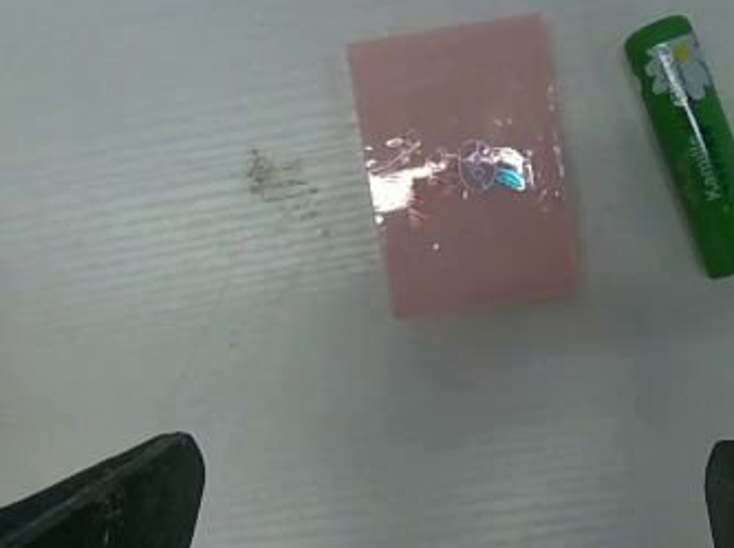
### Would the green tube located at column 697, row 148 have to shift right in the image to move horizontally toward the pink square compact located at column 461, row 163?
No

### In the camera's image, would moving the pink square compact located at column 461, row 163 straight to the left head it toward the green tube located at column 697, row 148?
No

